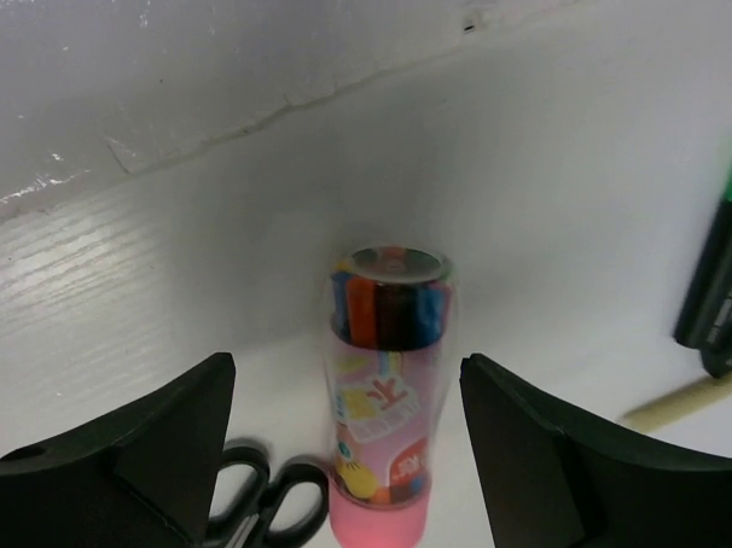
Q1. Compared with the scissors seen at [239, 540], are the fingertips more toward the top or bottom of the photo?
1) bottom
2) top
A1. 2

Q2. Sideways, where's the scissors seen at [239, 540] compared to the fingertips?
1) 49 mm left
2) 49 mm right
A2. 1

